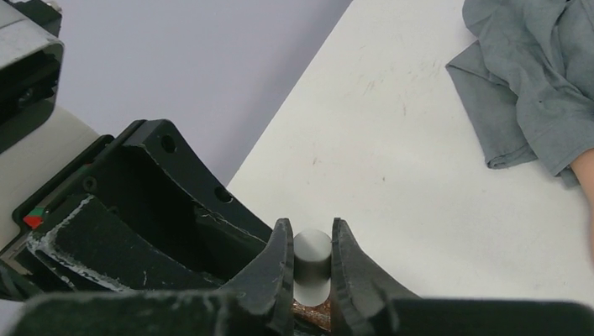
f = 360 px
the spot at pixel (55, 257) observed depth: 4.4 inches.
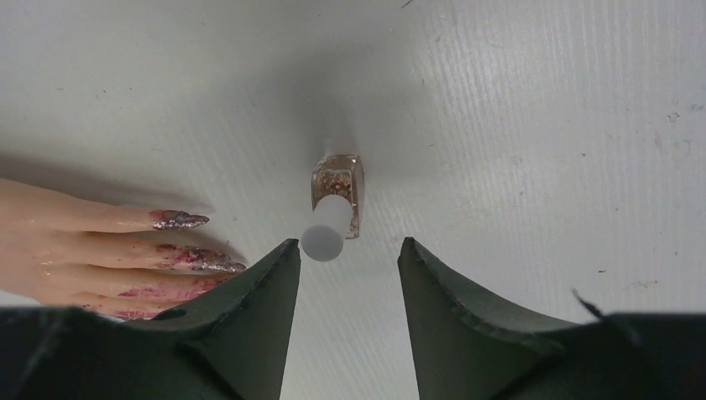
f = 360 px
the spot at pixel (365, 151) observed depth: 7.4 inches.
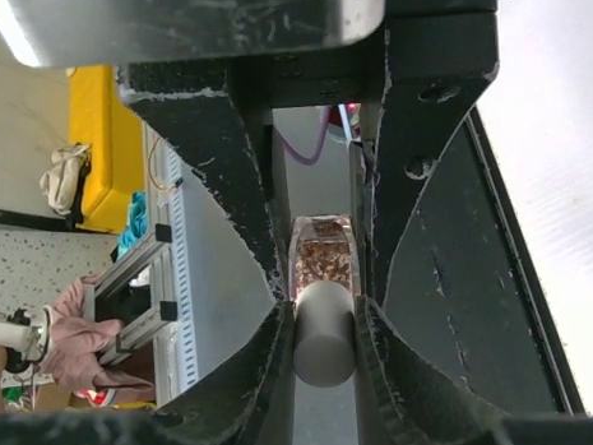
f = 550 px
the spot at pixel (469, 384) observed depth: 16.0 inches.
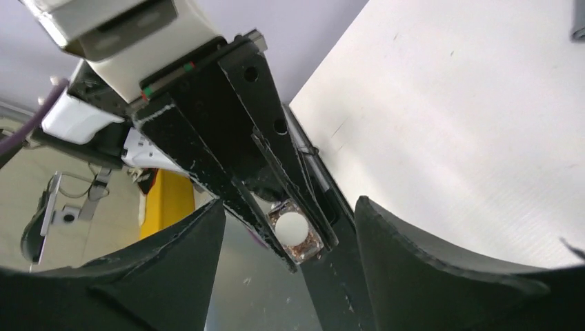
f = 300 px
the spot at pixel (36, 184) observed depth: 96.0 inches.
